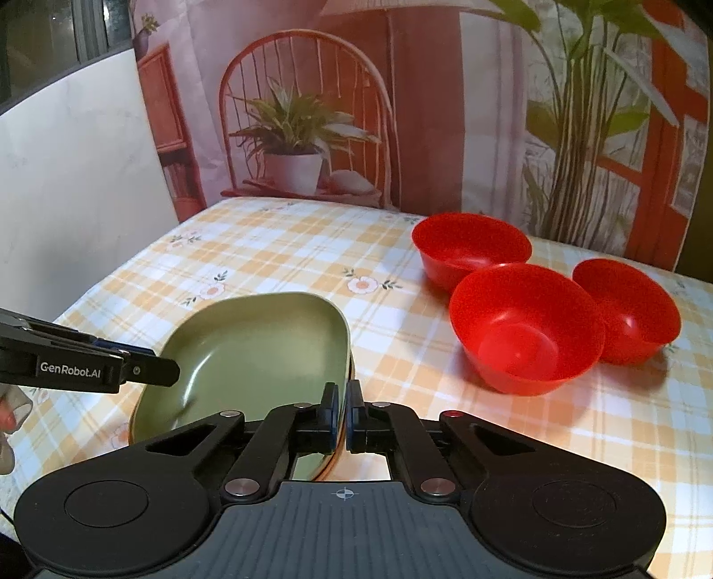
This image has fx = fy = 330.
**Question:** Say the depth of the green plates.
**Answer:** The green plates lies at roughly 213 mm from the camera.

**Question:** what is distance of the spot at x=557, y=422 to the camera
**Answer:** Looking through the camera, the spot at x=557, y=422 is about 197 mm away.

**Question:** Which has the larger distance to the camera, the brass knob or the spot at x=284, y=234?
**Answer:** I don't see the brass knob anywhere in the frame.

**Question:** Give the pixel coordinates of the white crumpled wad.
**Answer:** This image doesn't seem to have a white crumpled wad in it.

